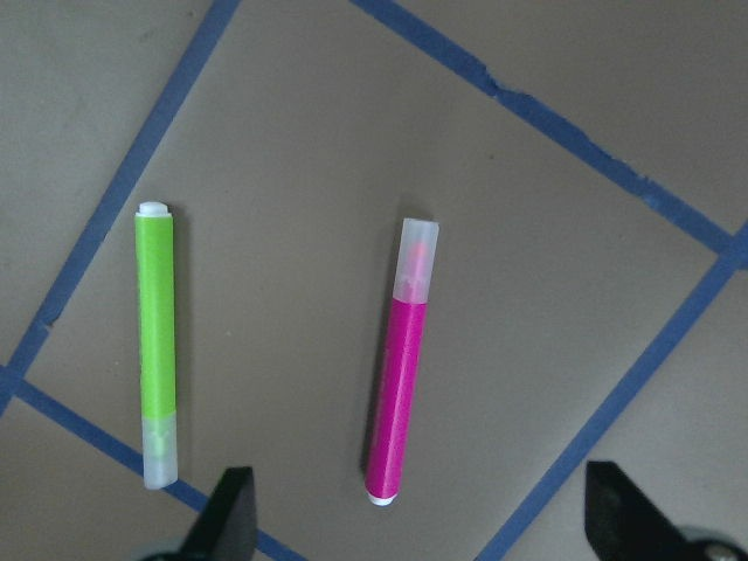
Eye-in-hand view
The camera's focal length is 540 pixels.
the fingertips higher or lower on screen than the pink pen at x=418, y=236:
lower
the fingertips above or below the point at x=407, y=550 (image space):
above
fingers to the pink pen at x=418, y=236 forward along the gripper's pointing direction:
7.9 cm
